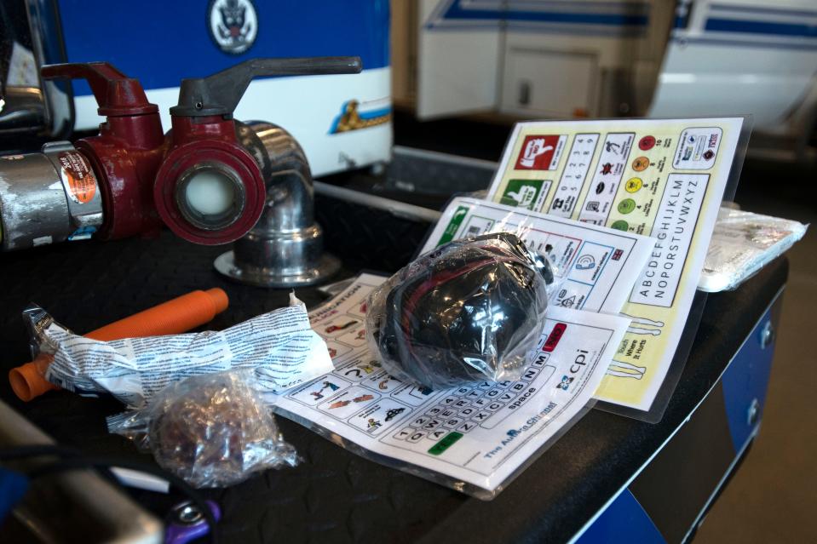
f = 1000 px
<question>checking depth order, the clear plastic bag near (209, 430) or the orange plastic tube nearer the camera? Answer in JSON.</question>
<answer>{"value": "clear plastic bag"}</answer>
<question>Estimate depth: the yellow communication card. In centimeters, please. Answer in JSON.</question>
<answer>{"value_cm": 96.0}</answer>
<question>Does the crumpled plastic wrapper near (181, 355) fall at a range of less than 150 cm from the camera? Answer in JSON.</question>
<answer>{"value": true}</answer>
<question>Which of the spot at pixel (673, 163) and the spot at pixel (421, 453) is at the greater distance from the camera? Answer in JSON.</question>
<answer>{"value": "spot at pixel (673, 163)"}</answer>
